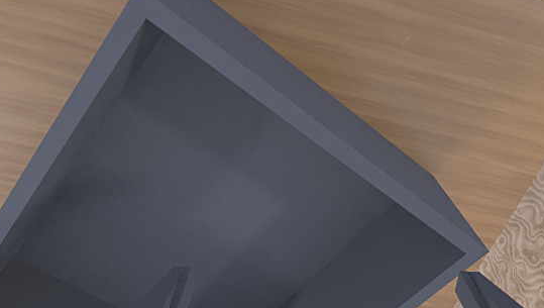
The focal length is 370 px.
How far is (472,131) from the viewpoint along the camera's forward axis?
18.9 centimetres

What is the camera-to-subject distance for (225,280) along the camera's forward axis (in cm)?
23.4

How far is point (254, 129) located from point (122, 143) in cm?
6.7

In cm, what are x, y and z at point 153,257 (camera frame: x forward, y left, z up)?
(22.5, 6.9, -5.9)

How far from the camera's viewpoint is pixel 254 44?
14.9cm

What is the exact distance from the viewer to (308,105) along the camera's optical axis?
0.132 meters

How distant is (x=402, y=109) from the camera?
18.3 cm

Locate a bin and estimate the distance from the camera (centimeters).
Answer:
[205,207], 20.8 centimeters

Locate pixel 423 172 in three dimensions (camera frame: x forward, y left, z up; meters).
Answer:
(0.189, -0.078, -0.009)

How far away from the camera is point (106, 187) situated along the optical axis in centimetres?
20.2

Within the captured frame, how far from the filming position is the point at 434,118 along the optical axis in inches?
7.31

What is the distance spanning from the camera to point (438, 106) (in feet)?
0.598
